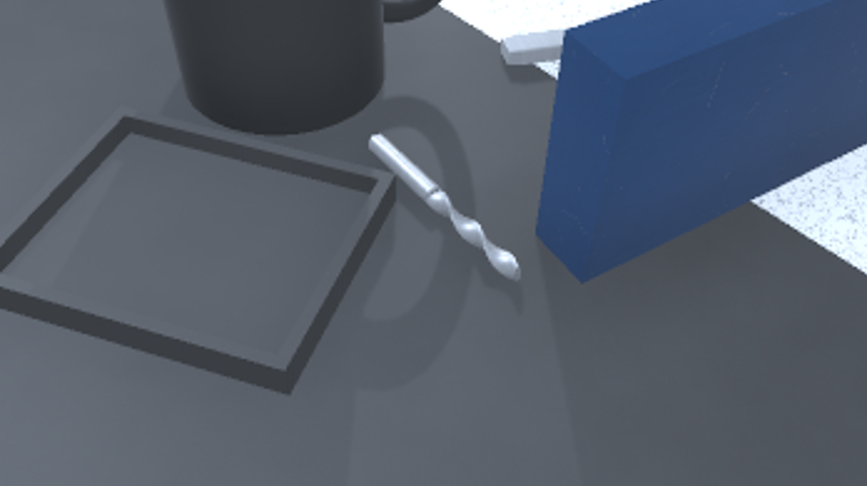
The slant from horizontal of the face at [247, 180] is 0°.
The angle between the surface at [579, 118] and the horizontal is 90°.
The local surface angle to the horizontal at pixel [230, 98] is 90°.
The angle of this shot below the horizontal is 46°.
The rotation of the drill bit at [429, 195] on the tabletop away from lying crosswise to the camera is 53°.
